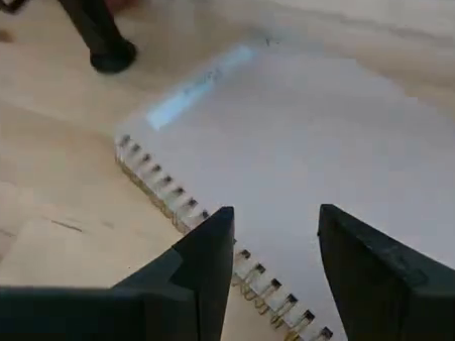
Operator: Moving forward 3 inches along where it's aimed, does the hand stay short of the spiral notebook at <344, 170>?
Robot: No
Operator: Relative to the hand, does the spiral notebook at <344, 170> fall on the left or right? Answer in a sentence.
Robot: In this image, the spiral notebook at <344, 170> sits on the gripper's right.
